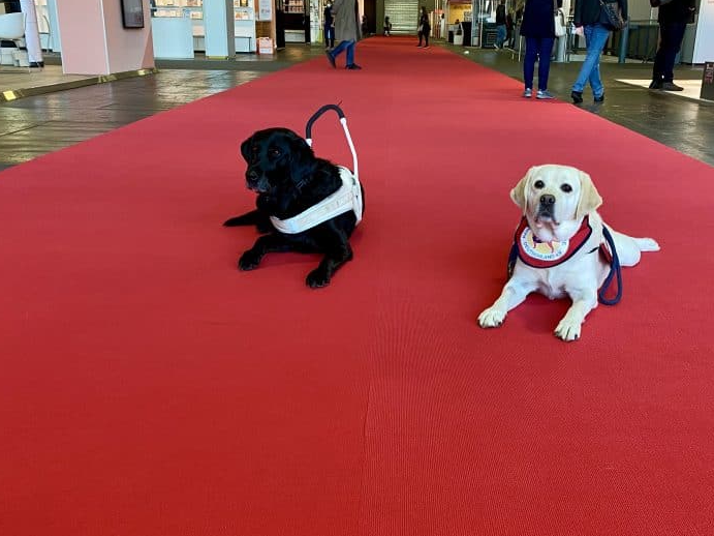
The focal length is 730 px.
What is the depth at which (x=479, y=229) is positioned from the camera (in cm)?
412

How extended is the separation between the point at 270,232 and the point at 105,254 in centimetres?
80

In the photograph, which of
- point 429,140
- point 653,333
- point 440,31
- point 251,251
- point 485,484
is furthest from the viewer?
point 440,31

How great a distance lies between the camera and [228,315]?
2.92m

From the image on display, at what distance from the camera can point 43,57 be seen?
1898cm

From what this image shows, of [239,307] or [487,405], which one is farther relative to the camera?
[239,307]

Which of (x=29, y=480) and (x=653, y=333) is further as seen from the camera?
(x=653, y=333)

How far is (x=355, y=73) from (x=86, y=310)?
13.5 meters

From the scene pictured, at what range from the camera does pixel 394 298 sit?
310 cm

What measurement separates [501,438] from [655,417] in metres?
0.50

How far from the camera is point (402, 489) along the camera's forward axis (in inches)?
71.1

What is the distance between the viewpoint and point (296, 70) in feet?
54.1

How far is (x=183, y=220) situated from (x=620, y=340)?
260cm

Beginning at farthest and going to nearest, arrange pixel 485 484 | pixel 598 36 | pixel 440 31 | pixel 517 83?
pixel 440 31 → pixel 517 83 → pixel 598 36 → pixel 485 484

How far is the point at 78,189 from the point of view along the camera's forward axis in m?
5.06

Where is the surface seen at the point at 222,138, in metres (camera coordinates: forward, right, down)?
(7.28, -1.29, -1.25)

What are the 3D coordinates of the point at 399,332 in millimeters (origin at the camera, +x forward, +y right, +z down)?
(2757, 162, 245)

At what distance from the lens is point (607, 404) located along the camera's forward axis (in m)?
2.21

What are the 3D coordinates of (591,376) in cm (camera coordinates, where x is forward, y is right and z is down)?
(239, 79, 36)

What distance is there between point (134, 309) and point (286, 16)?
126ft

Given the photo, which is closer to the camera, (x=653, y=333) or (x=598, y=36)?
(x=653, y=333)

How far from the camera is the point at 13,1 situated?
15.1m

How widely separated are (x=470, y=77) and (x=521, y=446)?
46.9 feet
